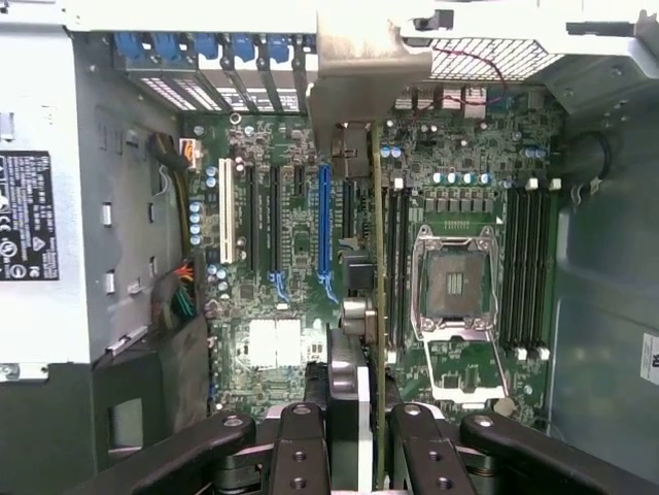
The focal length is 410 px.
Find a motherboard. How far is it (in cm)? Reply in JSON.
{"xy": [470, 174], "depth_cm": 34.4}
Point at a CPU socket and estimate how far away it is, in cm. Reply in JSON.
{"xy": [454, 268], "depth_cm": 35.8}
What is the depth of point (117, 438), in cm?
22.9
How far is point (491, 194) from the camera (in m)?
0.354
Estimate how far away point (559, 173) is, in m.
0.352
